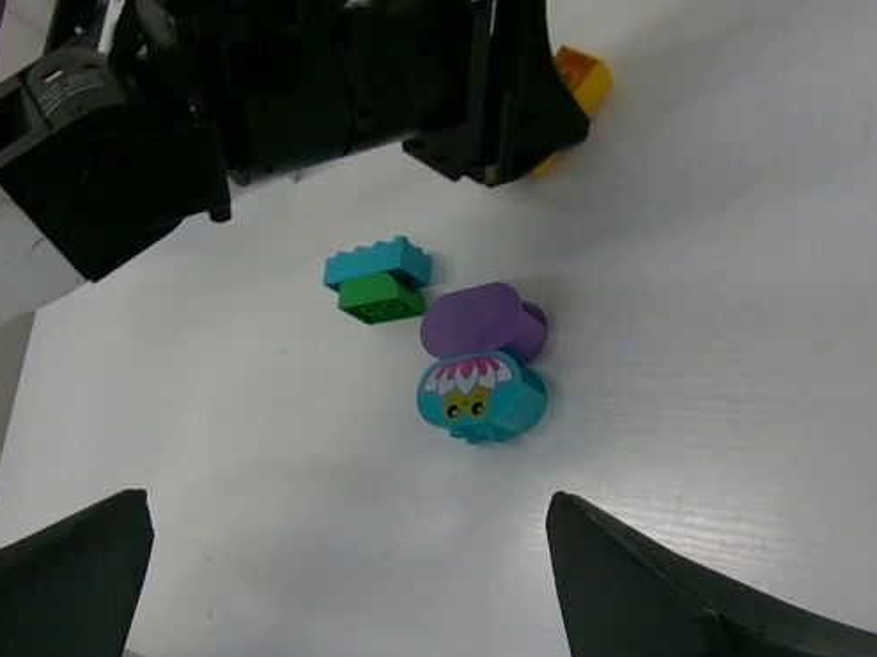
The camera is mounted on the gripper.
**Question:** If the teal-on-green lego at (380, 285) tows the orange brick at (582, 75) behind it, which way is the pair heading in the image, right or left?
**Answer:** Left

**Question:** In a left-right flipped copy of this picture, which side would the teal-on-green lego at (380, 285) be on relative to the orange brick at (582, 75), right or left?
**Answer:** Right

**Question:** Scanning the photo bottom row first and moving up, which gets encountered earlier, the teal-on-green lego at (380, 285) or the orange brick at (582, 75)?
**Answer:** The teal-on-green lego

